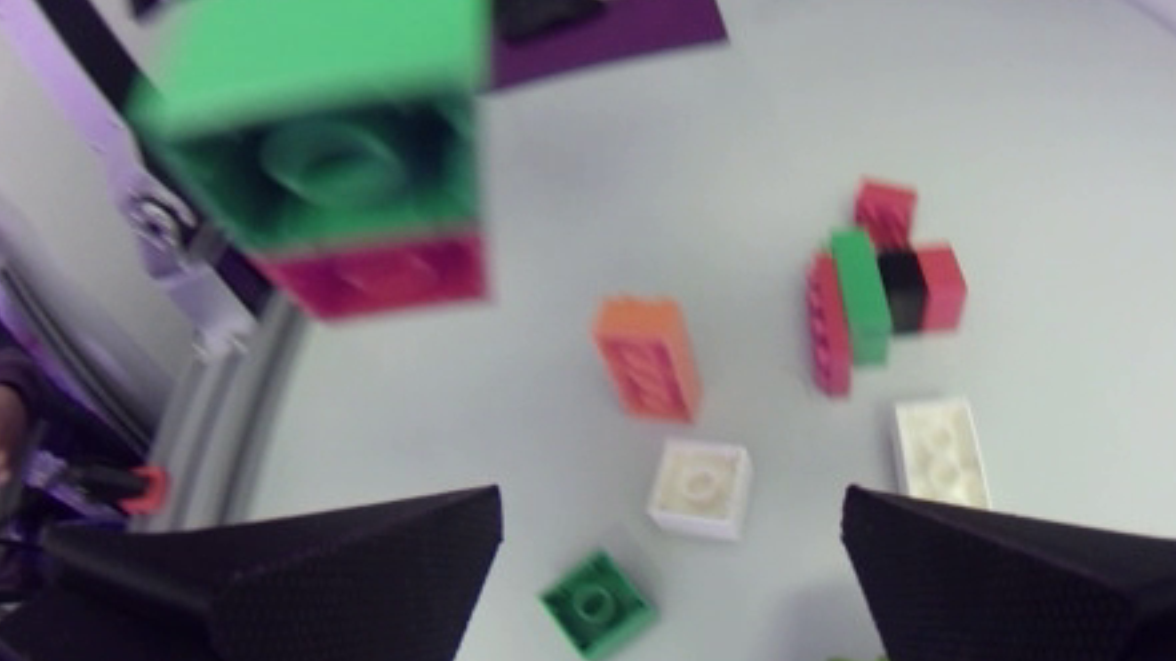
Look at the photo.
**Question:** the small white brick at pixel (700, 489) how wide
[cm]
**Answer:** About 3.7 centimeters

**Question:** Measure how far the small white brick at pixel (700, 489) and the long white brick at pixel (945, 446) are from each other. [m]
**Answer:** About 0.098 meters

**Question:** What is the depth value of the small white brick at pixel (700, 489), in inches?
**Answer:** About 9.1 inches

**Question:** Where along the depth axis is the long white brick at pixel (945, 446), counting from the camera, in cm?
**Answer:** About 21.9 centimeters

